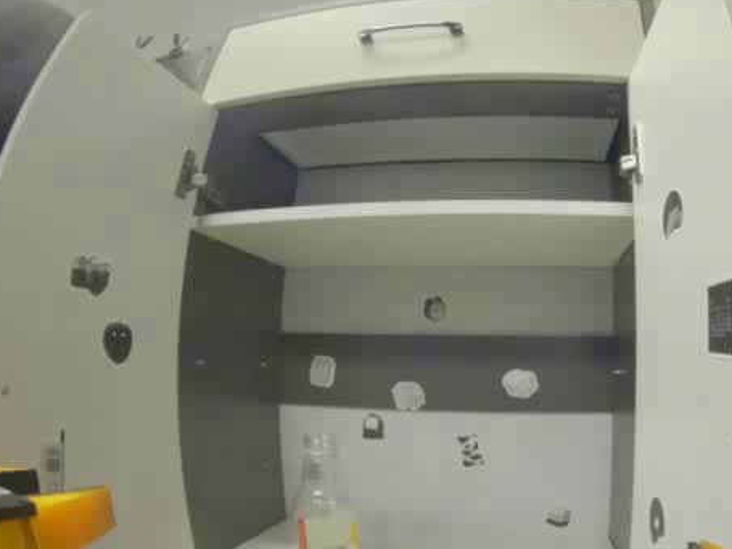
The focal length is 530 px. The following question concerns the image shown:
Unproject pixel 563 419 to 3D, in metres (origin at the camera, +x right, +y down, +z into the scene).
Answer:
(0.274, 0.233, 0.662)

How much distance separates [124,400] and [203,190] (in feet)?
0.87

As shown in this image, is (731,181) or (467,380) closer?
(731,181)

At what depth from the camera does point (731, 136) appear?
20.3 centimetres

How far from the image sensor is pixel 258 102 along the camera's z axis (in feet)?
1.88

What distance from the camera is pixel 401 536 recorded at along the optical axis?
2.245 ft

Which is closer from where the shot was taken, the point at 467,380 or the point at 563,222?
the point at 563,222

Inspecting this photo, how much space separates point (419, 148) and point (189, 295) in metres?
0.38

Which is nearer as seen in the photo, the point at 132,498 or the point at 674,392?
the point at 674,392

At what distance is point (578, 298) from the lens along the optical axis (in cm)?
69.4

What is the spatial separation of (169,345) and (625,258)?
544mm

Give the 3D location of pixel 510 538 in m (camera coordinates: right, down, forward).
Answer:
(0.188, 0.436, 0.639)

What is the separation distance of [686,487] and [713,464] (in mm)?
51

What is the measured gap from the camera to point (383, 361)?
75.1cm

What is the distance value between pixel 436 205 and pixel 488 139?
233 mm

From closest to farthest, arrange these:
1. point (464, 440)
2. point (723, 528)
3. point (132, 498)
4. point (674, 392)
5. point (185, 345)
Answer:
point (723, 528), point (674, 392), point (132, 498), point (185, 345), point (464, 440)

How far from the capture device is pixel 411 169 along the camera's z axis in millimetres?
785

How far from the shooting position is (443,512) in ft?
2.22

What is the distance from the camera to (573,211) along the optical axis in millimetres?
456

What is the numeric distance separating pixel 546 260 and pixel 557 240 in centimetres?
10.3

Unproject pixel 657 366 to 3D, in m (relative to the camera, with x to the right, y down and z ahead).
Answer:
(0.214, 0.076, 0.332)

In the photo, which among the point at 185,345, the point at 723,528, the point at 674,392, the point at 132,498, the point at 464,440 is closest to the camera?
the point at 723,528

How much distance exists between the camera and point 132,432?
0.44 m
